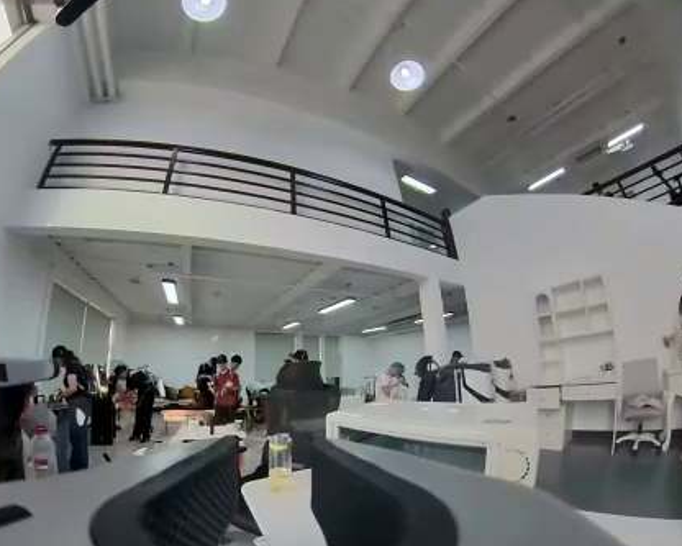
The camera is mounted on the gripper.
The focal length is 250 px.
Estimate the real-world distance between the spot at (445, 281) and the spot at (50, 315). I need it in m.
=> Around 6.04 metres
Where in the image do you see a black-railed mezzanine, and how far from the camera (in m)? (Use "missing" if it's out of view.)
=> (236, 174), 2.89 metres
